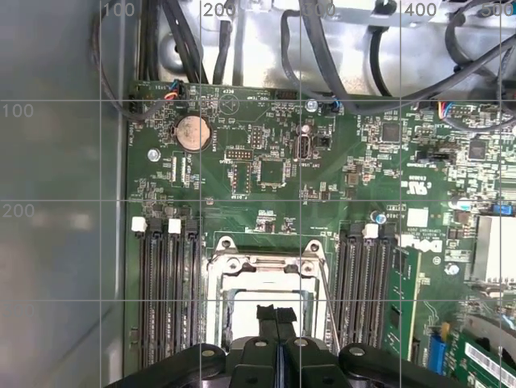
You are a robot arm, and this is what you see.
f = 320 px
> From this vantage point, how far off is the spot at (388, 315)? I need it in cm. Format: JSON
{"answer_cm": 20.4}
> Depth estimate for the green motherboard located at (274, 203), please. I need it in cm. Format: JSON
{"answer_cm": 20.2}
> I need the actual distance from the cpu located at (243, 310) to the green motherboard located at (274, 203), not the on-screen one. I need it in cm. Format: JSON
{"answer_cm": 7.0}
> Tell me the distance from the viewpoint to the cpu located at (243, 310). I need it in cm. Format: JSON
{"answer_cm": 19.9}
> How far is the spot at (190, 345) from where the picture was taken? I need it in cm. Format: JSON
{"answer_cm": 20.6}
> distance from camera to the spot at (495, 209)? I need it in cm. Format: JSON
{"answer_cm": 20.6}
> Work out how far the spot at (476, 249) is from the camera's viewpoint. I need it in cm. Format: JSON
{"answer_cm": 21.1}
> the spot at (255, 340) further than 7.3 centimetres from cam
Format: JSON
{"answer": true}
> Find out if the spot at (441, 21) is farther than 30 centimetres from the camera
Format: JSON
{"answer": false}
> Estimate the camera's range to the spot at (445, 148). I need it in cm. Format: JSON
{"answer_cm": 20.5}
